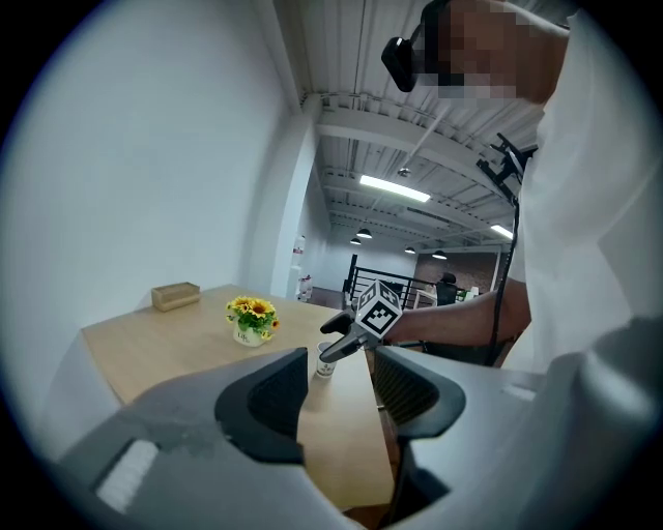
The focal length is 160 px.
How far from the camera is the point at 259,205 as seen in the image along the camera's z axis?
1339 millimetres

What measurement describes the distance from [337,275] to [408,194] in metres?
3.260

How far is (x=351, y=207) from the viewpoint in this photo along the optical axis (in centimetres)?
468.5

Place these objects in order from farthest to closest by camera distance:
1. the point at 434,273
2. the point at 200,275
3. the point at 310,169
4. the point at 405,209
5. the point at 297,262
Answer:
the point at 434,273 > the point at 405,209 > the point at 297,262 > the point at 310,169 > the point at 200,275

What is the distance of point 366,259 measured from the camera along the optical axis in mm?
4908

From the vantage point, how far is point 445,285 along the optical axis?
8.083 ft

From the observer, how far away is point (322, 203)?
412.4 centimetres

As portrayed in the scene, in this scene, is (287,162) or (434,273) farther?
(434,273)

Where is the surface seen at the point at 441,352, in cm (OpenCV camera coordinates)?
(70.8, 56.1, 84.3)

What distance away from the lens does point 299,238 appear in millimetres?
2224

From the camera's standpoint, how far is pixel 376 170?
109.72 inches

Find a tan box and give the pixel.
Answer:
[174,297]

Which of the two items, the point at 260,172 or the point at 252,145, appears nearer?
the point at 252,145

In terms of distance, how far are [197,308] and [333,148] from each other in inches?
117.40

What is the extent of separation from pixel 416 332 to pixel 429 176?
3.282 meters

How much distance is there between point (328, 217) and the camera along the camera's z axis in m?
4.875

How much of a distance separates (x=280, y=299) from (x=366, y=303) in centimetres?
91.1

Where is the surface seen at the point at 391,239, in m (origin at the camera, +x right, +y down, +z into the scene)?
(1.808, -0.908, 4.815)
